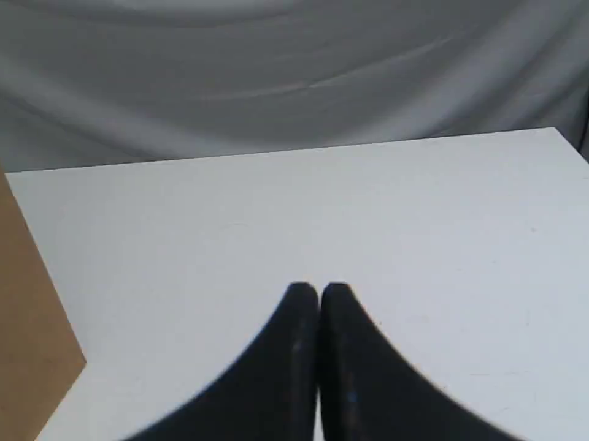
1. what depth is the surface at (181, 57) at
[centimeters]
104.7 centimeters
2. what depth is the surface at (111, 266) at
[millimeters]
501 millimeters
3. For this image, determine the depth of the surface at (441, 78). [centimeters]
111.7 centimeters
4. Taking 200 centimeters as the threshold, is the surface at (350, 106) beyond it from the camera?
no
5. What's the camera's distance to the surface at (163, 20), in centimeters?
99.9 centimeters
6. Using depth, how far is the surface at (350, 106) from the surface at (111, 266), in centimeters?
74.9 centimeters
